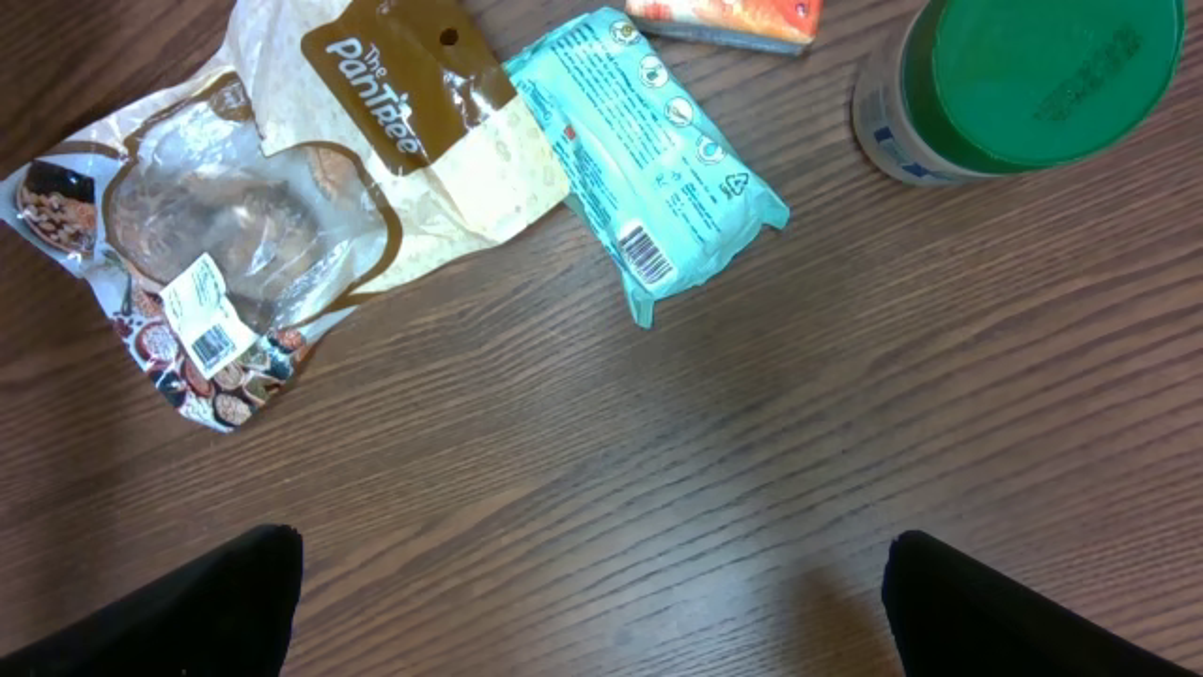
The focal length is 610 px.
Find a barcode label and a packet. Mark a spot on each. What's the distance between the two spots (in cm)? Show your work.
Barcode label: pixel (645, 256), depth: about 25.9 cm
Packet: pixel (673, 205), depth: about 25.1 cm
Offset in the image plane: about 2.3 cm
Depth offset = 25.9 - 25.1 = 0.8 cm
Distance = sqrt(offset in the image plane^2 + depth offset^2) = sqrt(2.3^2 + 0.8^2) = 2.4 cm
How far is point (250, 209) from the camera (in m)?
0.27
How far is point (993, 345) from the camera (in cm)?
26.5
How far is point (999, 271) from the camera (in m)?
0.26
